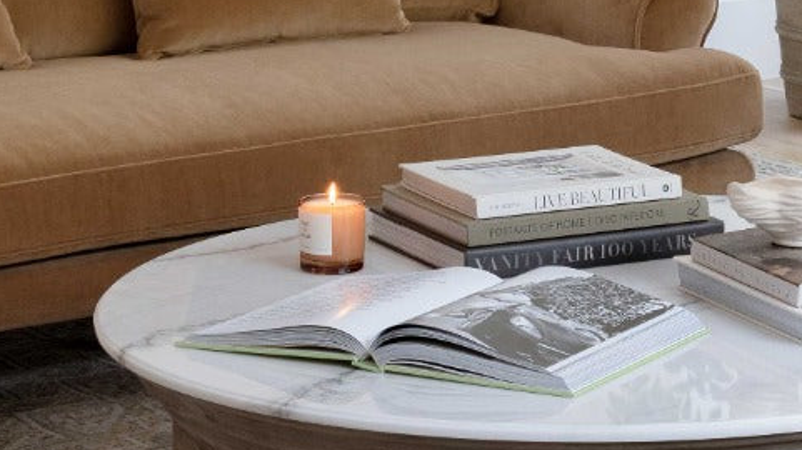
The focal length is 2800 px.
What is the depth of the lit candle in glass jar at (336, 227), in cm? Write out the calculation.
Edge pixels: (332, 181), (332, 274)
Real span ≈ 11.6 cm
Span in pixels = 274 - 181 = 93 px
Distance from the camera = focal length × real span / span in pixels = 2800 × 11.6 / 93 = 349.2 cm
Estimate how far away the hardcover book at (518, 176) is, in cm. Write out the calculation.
Edge pixels: (415, 194), (662, 169)
Real span ≈ 31.6 cm
Span in pixels = √((662 - 415)² + (194 - 169)²) = 248 px
Distance from the camera = focal length × real span / span in pixels = 2800 × 31.6 / 248 = 356.8 cm
